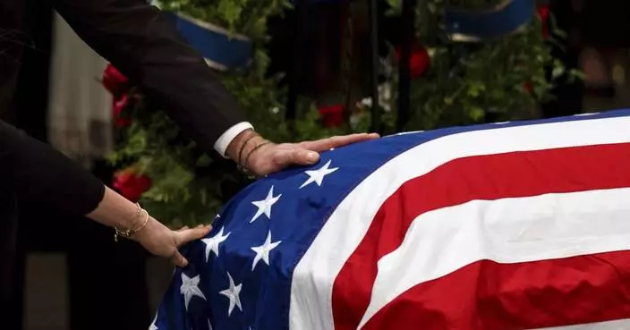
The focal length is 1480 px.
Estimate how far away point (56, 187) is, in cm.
224.4
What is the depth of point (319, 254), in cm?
211.6
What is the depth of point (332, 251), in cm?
210.7
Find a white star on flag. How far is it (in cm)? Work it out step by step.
Position in the image: (233, 295)
Edge pixels: (228, 272), (231, 313)
Size in pixels = sqrt((231 - 228)**2 + (313 - 272)**2) = 41 px
Actual size ~ 6.4 cm
Depth = focal length * actual size / size in pixels = 1480 * 6.4 / 41 = 231.0 cm
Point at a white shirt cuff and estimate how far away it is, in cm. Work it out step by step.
Position in the image: (230, 137)
Edge pixels: (217, 150), (246, 122)
Size in pixels = sqrt((246 - 217)**2 + (150 - 122)**2) = 40 px
Actual size ~ 7.0 cm
Depth = focal length * actual size / size in pixels = 1480 * 7.0 / 40 = 259.0 cm
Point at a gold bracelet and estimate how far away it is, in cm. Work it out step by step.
Position in the image: (131, 231)
Edge pixels: (114, 241), (148, 212)
Size in pixels = sqrt((148 - 114)**2 + (241 - 212)**2) = 45 px
Actual size ~ 7.1 cm
Depth = focal length * actual size / size in pixels = 1480 * 7.1 / 45 = 233.5 cm
